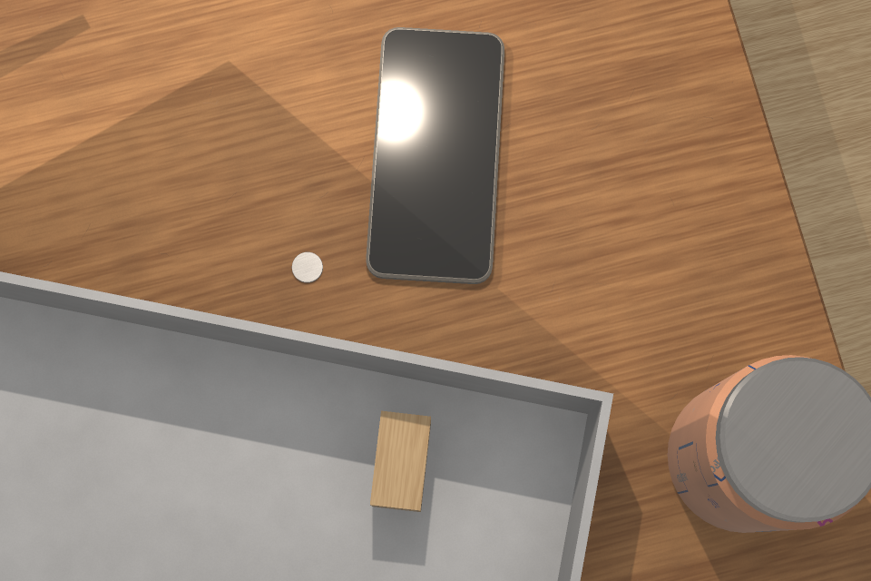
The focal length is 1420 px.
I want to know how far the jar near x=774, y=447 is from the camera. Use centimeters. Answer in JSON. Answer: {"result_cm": 68.0}
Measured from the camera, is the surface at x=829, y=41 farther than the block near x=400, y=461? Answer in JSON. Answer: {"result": true}
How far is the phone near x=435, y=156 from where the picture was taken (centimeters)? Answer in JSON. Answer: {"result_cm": 84.4}
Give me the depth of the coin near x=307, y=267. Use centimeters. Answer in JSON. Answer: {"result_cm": 83.9}
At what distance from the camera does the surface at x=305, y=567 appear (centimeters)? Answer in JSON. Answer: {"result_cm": 80.6}
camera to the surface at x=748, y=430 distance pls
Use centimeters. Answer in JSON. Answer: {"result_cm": 68.2}
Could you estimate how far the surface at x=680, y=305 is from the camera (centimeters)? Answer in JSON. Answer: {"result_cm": 83.7}
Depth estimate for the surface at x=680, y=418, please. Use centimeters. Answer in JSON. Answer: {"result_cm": 80.4}
